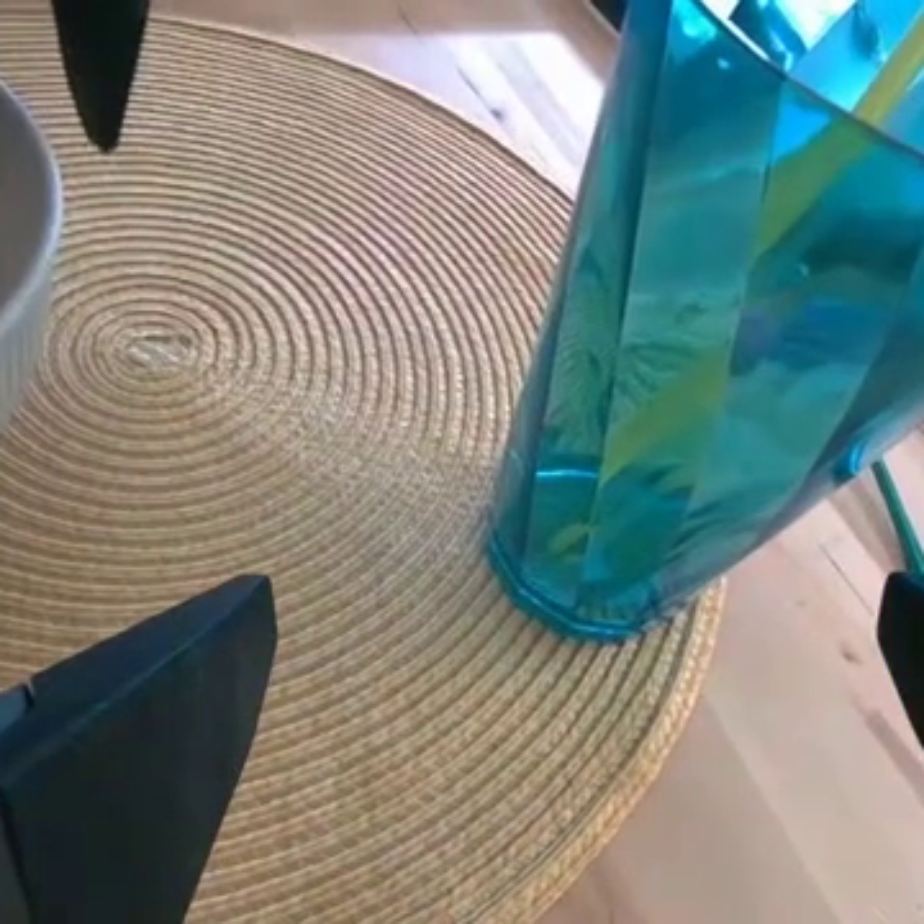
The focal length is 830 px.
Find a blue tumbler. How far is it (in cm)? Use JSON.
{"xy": [781, 337], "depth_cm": 13.2}
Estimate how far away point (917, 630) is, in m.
0.099
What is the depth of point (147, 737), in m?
0.076
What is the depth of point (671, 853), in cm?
20.6
